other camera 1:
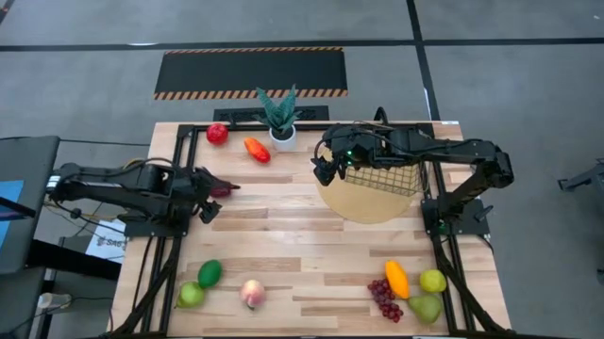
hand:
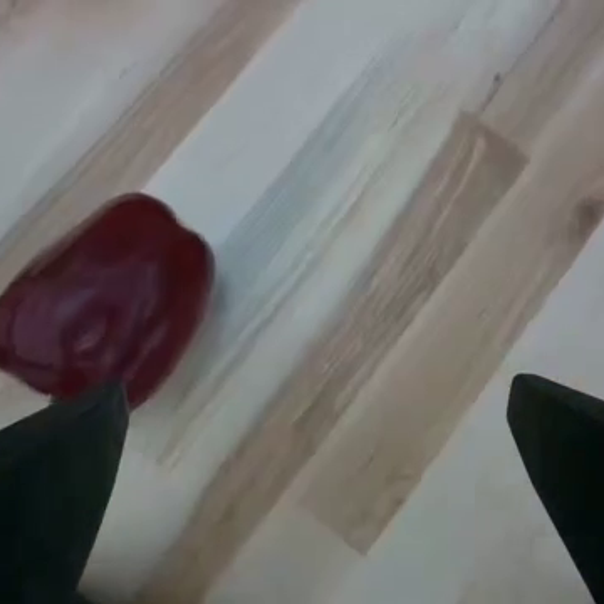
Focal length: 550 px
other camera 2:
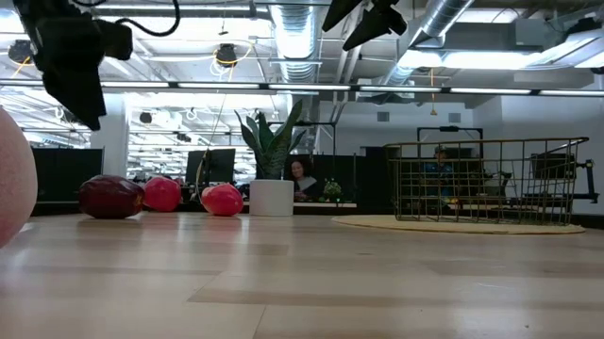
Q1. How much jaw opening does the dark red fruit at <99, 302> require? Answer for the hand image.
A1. Edge to edge, the dark red fruit at <99, 302> spans 76 millimetres.

